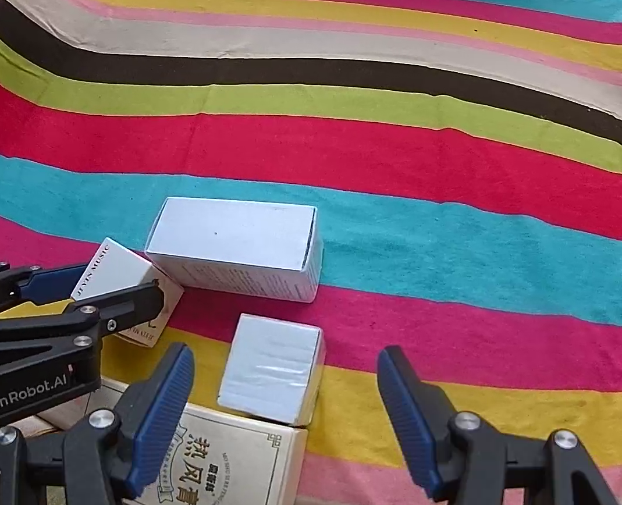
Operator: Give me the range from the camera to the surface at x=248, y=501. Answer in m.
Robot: 0.102 m
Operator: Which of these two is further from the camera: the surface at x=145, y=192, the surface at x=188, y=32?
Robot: The surface at x=188, y=32
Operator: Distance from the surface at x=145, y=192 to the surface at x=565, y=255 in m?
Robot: 0.290 m
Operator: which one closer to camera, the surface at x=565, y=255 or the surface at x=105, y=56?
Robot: The surface at x=565, y=255
